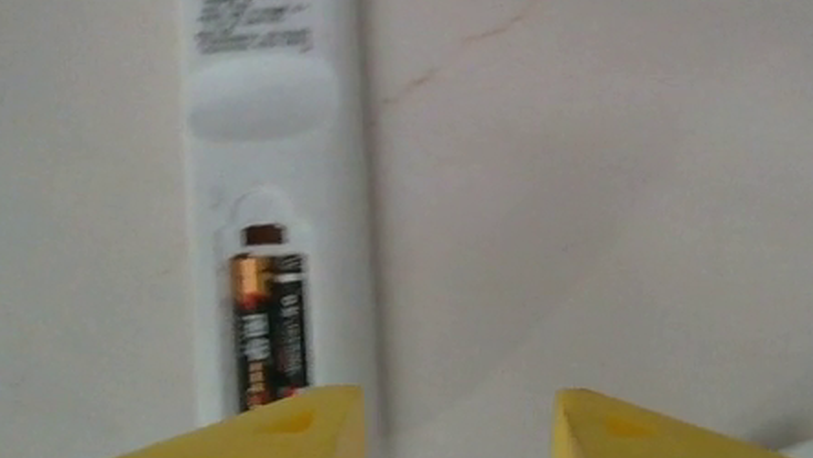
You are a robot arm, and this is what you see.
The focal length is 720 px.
(1) Going by the picture, should the batteries at (270, 338) be shifted right or left to make it less off-centre? Format: JSON
Solution: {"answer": "right"}
(2) Were the photo printed and hung upside down on a wall, which of the batteries at (270, 338) or the remote control at (273, 90) would be seen nearer the floor? Format: JSON
Solution: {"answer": "the remote control"}
